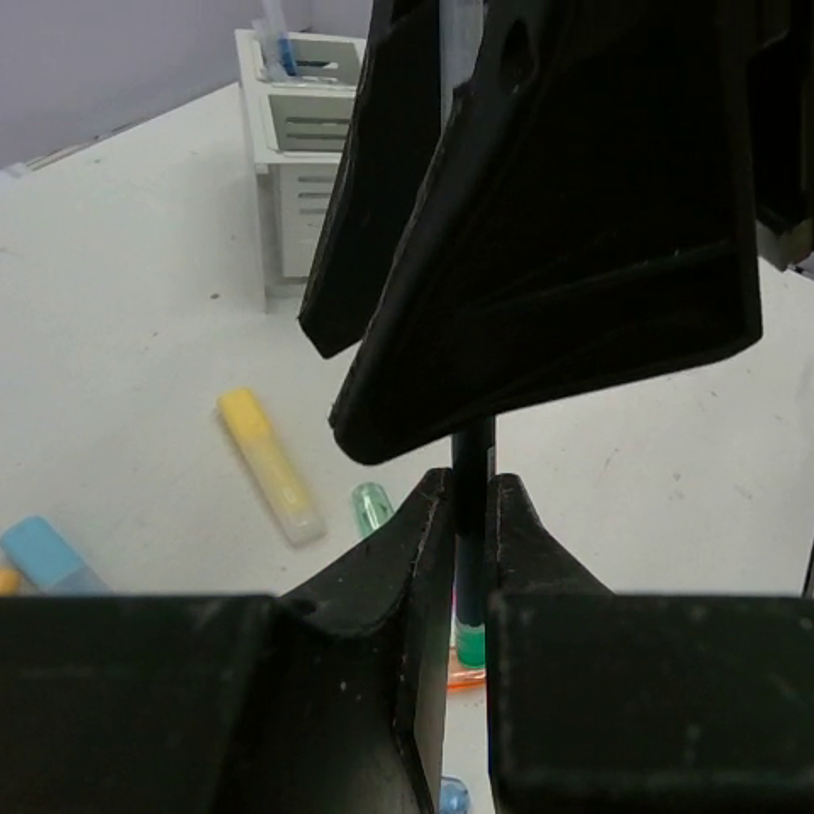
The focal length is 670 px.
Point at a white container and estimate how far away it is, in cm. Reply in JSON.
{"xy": [295, 122], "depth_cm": 48.9}
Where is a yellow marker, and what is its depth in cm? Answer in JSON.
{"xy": [246, 419], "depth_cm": 43.0}
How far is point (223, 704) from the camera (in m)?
0.03
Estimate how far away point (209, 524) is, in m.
0.40
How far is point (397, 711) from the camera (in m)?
0.06
